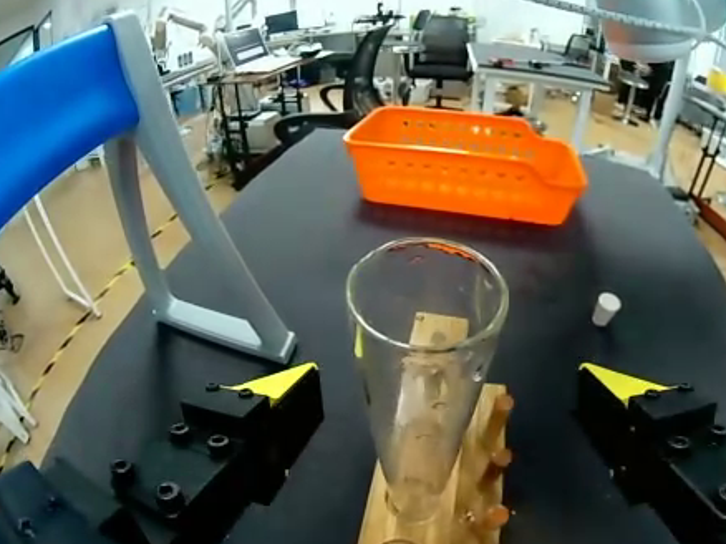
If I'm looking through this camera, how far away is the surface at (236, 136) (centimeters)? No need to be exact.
222cm.
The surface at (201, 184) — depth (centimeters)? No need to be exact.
Approximately 20cm.
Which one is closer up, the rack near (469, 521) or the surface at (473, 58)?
The rack near (469, 521) sits closer.
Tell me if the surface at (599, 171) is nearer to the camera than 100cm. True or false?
true
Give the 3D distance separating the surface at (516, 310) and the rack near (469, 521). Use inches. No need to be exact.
My estimate is 8in.
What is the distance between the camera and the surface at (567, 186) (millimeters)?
Approximately 333mm.
